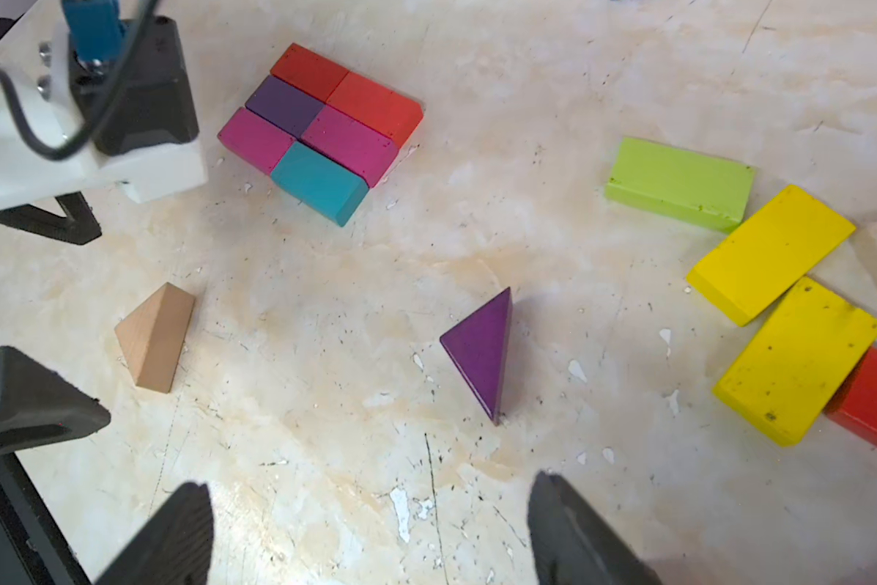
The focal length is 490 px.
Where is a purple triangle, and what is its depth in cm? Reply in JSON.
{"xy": [475, 341], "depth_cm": 23.0}
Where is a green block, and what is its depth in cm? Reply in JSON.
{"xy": [685, 185], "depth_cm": 24.5}
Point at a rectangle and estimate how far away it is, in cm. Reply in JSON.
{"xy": [817, 335], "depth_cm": 20.3}
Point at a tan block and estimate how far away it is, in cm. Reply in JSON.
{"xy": [152, 328], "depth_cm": 29.0}
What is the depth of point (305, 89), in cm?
35.0
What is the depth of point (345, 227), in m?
0.312
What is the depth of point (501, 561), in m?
0.218
